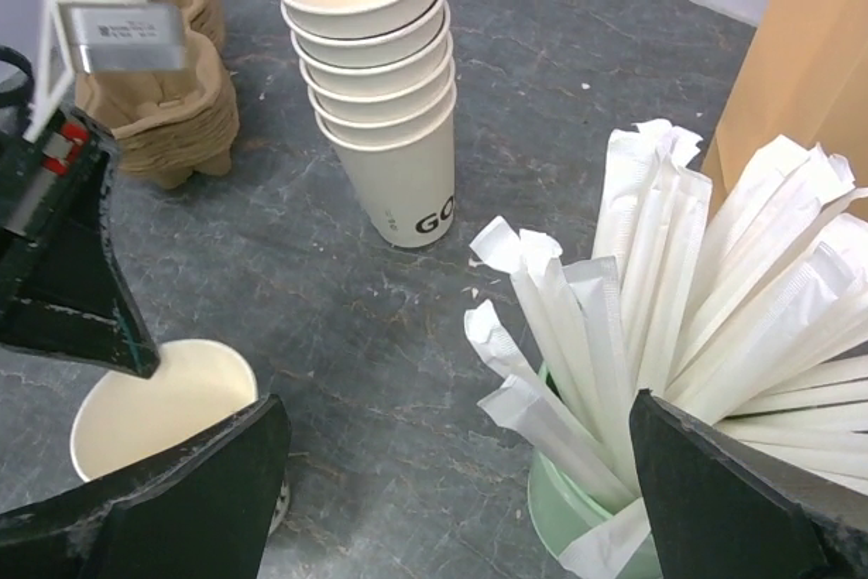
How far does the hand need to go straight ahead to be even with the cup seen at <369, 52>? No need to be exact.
21 cm in the pointing direction.
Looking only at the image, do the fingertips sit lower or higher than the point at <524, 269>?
The fingertips are lower in the image.
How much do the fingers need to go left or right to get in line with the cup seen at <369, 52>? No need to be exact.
4 cm left, roughly.
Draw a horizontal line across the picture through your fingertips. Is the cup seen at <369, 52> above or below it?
The cup seen at <369, 52> appears above the fingertips in the picture.
